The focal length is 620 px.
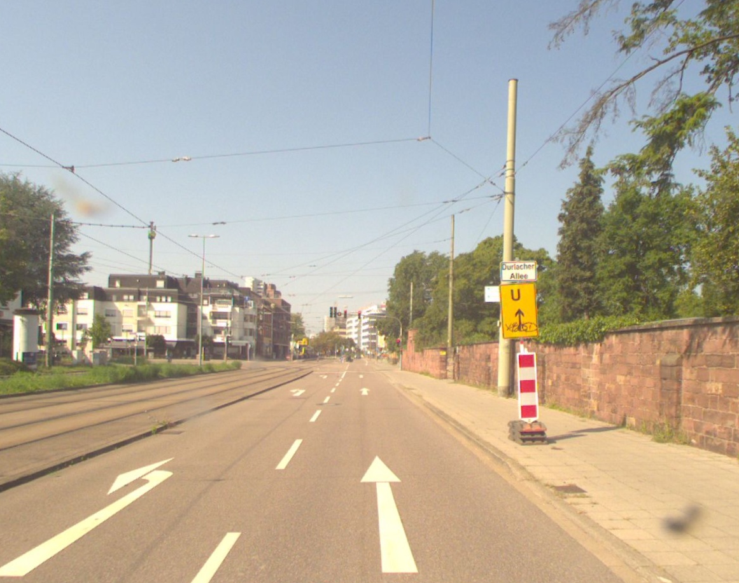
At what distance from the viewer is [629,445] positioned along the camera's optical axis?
9.29 metres

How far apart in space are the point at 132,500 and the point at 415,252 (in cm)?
7051

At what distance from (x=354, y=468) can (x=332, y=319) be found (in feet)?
176

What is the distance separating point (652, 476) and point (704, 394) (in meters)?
2.81

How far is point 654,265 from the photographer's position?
160ft

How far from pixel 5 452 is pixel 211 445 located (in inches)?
122

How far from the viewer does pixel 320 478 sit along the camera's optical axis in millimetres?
7334

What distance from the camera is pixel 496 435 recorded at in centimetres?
1053

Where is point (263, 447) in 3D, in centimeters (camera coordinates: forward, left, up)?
(1003, 177, -257)

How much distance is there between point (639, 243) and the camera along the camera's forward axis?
171 ft

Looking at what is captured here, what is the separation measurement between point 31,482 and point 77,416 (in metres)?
7.84

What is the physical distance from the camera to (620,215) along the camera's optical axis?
51.1m

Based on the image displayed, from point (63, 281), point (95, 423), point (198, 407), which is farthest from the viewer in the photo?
point (63, 281)

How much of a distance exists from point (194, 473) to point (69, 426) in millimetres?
6261

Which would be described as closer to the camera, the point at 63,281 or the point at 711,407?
the point at 711,407

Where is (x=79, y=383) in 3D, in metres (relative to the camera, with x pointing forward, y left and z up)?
(23.99, 11.50, -3.63)

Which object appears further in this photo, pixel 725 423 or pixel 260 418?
pixel 260 418

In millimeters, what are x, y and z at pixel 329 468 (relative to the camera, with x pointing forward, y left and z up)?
(7926, 527, -2321)

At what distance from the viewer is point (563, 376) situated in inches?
619

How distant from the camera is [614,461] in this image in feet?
26.0

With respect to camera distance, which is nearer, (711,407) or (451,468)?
(451,468)

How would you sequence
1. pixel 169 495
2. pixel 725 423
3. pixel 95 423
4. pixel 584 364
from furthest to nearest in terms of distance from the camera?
1. pixel 584 364
2. pixel 95 423
3. pixel 725 423
4. pixel 169 495

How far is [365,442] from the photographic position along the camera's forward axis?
10.5 meters
